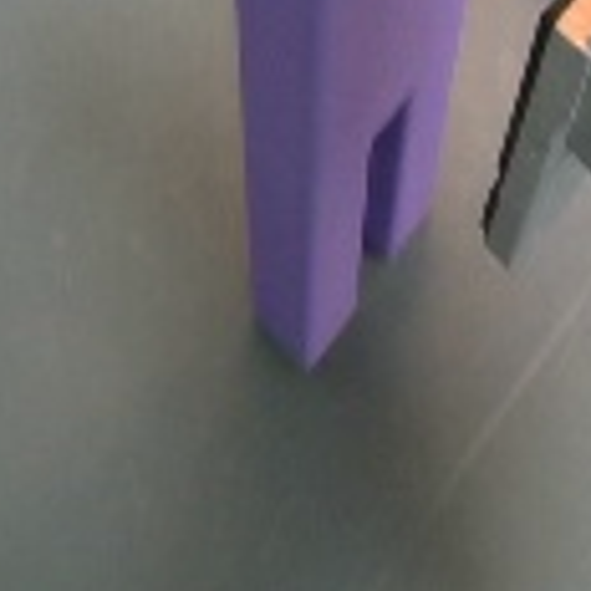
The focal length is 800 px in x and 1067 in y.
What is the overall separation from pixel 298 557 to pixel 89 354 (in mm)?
64

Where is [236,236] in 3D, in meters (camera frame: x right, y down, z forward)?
(-0.016, -0.012, 0.214)

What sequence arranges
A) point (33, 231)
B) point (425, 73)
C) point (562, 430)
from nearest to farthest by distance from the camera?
point (425, 73)
point (562, 430)
point (33, 231)

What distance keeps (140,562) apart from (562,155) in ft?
0.374

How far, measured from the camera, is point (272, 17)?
0.433 ft

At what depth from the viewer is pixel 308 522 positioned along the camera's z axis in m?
0.184

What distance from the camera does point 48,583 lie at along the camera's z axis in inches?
7.01

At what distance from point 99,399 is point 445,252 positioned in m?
0.093

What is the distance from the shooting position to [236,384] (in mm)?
197

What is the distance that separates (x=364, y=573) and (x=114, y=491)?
5.8cm

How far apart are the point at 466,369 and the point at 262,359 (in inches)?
1.97

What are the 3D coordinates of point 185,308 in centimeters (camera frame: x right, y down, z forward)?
(-2.8, 0.2, 20.6)

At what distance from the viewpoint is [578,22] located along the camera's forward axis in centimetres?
10.2

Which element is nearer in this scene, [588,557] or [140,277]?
[588,557]

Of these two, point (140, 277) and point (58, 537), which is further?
point (140, 277)

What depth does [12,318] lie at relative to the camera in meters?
0.204

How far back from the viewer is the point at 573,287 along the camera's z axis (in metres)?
0.209

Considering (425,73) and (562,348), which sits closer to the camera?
(425,73)

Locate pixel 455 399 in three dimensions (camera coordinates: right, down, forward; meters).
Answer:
(0.039, 0.018, 0.196)

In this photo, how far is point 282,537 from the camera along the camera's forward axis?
18.3 centimetres

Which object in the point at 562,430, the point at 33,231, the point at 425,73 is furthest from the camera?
the point at 33,231

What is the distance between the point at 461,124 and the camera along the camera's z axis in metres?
0.230

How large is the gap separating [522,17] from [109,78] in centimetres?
13.0
